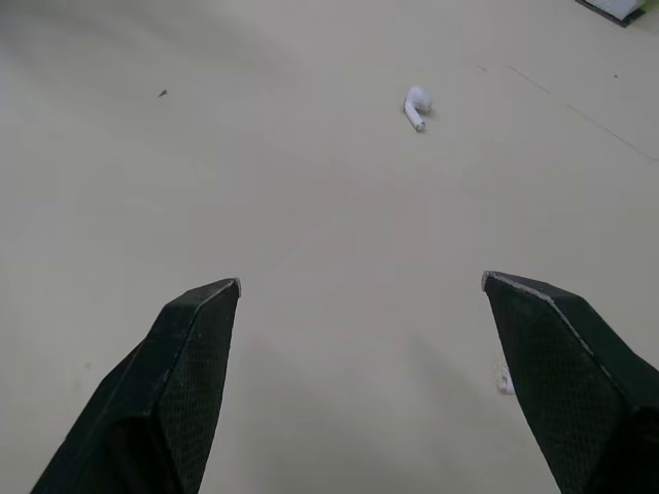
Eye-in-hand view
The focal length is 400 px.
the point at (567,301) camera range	7.3cm
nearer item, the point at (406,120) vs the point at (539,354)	the point at (539,354)
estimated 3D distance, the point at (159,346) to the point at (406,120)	20.9cm
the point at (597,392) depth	6.1cm
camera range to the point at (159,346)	6.7cm
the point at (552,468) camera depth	7.2cm
